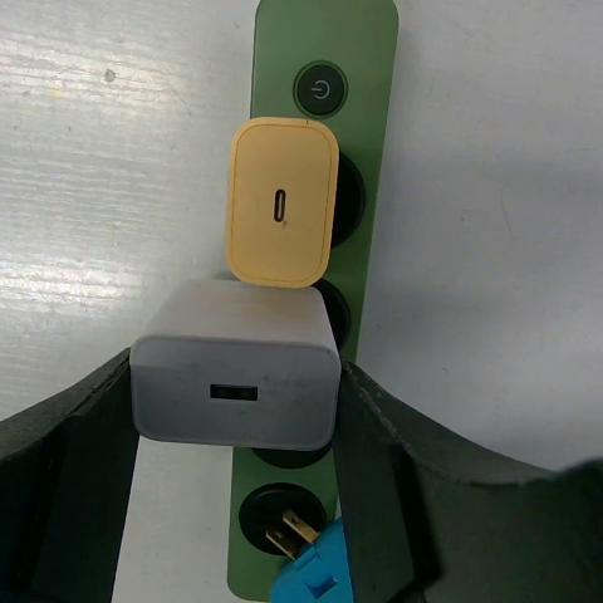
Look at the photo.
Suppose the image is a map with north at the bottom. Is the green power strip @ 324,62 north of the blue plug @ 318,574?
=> no
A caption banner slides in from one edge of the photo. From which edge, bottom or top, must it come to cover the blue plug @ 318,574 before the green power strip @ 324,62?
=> bottom
